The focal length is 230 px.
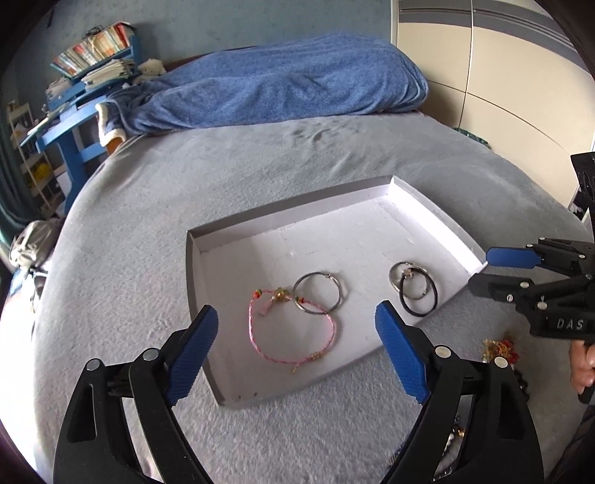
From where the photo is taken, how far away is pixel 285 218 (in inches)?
11.03

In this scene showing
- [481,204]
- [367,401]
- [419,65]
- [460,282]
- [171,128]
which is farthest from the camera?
[419,65]

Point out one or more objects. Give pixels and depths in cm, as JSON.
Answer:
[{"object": "grey bedspread", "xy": [141, 209], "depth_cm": 33.9}]

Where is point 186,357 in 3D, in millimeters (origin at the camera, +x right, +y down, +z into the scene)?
(-44, 44, 75)

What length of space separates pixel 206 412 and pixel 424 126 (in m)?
0.97

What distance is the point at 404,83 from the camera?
2.238 feet

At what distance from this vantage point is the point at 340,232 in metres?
0.28

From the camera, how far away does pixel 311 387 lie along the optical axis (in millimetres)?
154

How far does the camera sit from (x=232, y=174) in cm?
40.1

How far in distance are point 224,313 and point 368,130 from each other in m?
0.63

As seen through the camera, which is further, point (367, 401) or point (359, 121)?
point (359, 121)

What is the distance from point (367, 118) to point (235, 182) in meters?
0.61

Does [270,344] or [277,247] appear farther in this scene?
[277,247]

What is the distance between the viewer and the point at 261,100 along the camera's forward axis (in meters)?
0.70

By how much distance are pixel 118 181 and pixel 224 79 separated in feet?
1.95

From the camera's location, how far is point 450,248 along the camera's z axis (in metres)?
0.24

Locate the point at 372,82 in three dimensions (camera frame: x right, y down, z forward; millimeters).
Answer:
(291, -641, 699)

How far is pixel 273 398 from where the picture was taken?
0.15 m
